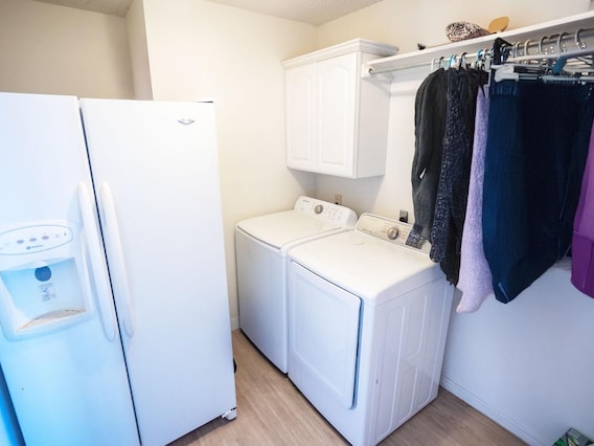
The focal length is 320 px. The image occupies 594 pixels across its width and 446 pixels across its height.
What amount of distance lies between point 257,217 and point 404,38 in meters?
1.60

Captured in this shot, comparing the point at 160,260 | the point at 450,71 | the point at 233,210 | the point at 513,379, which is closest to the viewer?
the point at 450,71

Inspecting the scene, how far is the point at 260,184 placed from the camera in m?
2.60

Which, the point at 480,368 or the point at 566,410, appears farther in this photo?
the point at 480,368

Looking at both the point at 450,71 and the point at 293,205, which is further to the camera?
the point at 293,205

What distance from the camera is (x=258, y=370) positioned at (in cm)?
226

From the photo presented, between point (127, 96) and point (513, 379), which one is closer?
point (513, 379)

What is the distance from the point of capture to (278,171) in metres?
2.67

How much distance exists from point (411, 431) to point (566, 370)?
0.85 meters

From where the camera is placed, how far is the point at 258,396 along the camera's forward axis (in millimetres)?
2035

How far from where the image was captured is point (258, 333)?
7.75 feet

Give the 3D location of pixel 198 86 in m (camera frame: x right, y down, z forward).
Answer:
(-0.68, -0.93, 2.15)

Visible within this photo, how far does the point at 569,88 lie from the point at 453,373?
1696 mm

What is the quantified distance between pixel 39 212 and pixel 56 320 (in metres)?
0.44

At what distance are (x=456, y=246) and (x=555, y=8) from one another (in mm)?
1114

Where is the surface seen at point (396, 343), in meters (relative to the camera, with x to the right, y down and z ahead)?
(0.49, 0.60, 1.57)

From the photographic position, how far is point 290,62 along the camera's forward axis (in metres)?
2.38

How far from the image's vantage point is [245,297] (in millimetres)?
2488

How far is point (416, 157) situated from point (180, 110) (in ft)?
3.46

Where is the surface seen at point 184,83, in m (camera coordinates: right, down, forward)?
(-0.75, -0.93, 2.09)

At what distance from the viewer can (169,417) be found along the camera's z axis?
5.36 ft

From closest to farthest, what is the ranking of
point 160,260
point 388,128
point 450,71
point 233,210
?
point 450,71, point 160,260, point 388,128, point 233,210

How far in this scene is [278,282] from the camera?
1979 mm
